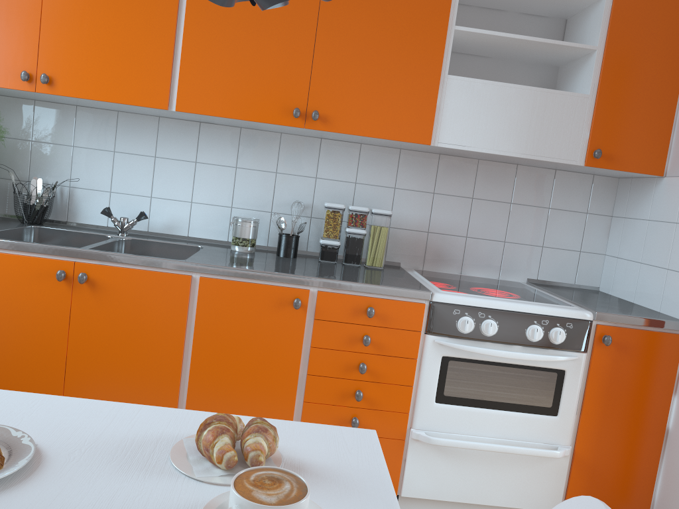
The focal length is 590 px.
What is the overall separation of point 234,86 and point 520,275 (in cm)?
160

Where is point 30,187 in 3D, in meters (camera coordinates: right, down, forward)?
(-1.34, -0.28, 2.70)

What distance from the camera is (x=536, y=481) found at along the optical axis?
2.23m

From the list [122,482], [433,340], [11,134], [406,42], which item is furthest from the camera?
[11,134]

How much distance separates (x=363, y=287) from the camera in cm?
213

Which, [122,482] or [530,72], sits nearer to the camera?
[122,482]

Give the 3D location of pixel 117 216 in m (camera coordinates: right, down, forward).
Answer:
(-0.95, -0.15, 2.73)

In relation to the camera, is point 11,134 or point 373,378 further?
point 11,134

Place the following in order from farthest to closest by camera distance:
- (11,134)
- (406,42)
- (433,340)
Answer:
(11,134) > (406,42) > (433,340)

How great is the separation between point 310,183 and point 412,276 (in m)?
0.66

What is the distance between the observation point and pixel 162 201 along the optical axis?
107 inches

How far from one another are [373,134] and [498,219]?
2.71ft

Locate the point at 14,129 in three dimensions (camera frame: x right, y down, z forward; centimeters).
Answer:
(-139, -54, 267)

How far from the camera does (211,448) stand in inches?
32.6

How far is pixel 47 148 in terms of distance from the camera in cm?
268

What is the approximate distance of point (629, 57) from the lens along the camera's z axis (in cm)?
238

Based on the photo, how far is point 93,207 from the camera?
8.93ft

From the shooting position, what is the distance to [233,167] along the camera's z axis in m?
2.73

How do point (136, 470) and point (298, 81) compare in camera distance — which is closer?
point (136, 470)

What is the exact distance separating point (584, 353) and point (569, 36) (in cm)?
144

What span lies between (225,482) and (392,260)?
2.07m

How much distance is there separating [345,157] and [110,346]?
1323 mm

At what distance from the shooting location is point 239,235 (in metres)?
2.55
